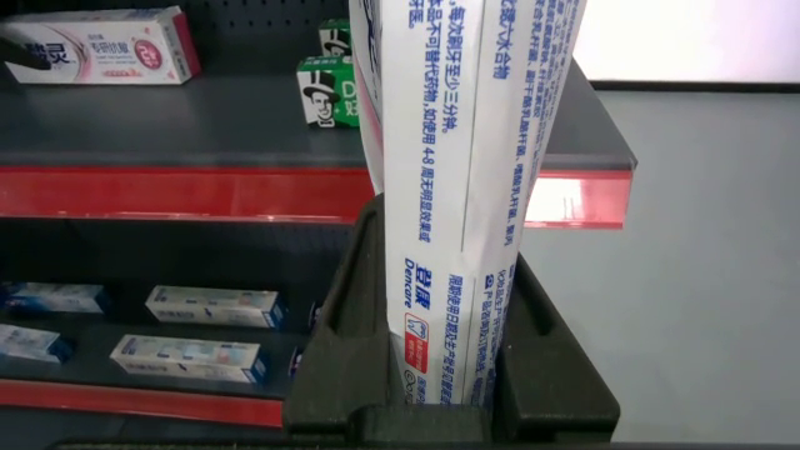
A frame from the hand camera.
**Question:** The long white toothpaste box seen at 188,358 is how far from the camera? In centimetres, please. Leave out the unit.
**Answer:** 60.2

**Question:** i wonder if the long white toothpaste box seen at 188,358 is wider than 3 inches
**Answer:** no

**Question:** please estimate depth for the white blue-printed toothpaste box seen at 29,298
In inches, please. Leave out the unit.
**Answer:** 29.0

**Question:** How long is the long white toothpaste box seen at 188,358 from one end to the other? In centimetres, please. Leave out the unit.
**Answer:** 23.9

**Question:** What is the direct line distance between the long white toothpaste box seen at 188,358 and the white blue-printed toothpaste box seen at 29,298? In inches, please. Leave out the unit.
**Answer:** 15.3

